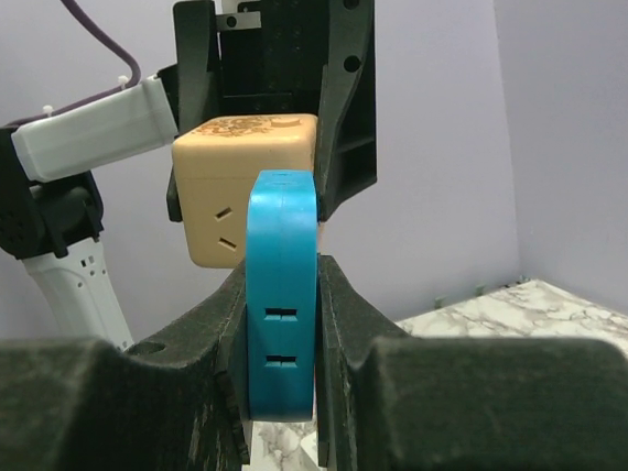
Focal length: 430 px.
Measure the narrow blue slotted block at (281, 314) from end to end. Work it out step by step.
Actual size ≈ 6.6 cm
Endpoints: (281, 171), (281, 420)
Apparent size = 420 - 171 = 249 px
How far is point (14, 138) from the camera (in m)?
0.395
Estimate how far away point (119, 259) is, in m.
0.746
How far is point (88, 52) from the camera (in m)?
0.675
